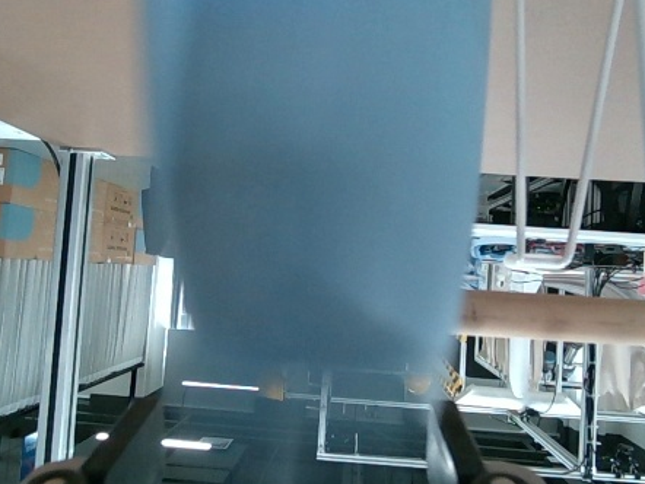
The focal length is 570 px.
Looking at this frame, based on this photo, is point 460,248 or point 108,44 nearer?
point 460,248

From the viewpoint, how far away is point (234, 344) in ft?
0.445

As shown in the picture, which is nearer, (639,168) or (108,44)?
(108,44)

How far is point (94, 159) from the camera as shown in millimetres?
885

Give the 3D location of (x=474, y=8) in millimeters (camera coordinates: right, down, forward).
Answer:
(36, -55, 130)

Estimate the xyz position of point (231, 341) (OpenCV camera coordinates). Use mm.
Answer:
(-22, 24, 136)

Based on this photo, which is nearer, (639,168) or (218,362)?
(218,362)

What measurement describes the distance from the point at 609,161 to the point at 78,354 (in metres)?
0.799

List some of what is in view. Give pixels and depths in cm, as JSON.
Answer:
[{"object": "cup", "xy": [318, 121], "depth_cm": 13.1}]

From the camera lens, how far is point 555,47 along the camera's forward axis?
1.247 ft

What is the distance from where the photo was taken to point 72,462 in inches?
4.92

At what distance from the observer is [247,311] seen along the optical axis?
0.135m

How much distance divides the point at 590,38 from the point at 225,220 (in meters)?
0.327

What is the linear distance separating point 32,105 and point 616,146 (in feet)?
2.138

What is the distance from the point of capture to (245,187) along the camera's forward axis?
132 mm

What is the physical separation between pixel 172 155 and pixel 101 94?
47.9 centimetres

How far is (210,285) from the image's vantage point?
134 mm

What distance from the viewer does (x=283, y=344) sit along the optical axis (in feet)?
0.446
